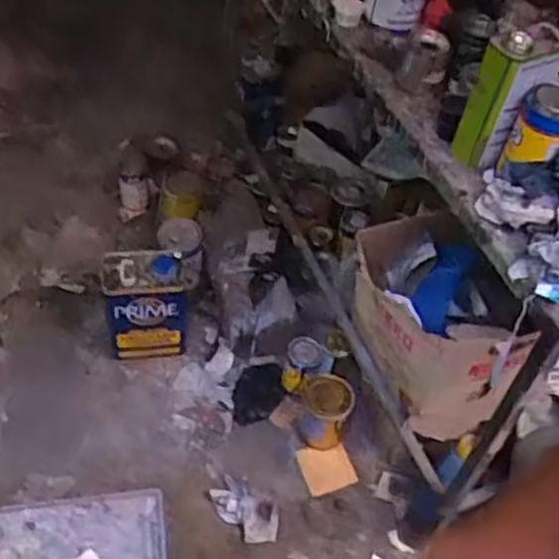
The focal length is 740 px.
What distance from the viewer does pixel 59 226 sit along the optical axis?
1.809 meters

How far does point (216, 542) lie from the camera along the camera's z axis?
1.378 metres

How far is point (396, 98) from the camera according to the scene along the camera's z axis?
1.147 m

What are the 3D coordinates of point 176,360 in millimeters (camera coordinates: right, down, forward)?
(-227, 179, 1618)

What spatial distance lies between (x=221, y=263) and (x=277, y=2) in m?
0.922

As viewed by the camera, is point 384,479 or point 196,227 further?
point 196,227

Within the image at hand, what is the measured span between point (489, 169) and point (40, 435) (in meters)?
1.040

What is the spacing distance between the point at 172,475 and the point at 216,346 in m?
0.325

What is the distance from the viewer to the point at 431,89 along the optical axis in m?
1.148

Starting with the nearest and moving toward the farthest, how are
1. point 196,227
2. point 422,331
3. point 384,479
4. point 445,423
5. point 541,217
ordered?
point 541,217 → point 422,331 → point 445,423 → point 384,479 → point 196,227

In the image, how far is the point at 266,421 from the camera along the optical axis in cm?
156.6

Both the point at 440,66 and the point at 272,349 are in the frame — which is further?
the point at 272,349

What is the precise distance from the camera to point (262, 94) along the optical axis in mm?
2117

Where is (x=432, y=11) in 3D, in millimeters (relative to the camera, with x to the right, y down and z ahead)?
(259, -452, 1258)

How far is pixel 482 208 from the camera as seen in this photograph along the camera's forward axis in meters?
0.973

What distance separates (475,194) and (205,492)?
0.780 meters

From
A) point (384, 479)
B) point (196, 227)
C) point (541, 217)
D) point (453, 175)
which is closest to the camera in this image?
point (541, 217)

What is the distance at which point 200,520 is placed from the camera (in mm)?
1393

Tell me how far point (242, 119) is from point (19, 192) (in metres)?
0.667

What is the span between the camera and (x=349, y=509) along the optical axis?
1.460m

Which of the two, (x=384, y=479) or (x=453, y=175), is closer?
(x=453, y=175)

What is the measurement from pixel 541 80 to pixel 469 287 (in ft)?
1.277

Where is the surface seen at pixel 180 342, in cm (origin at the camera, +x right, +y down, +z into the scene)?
(-21.7, 13.9, 161.1)
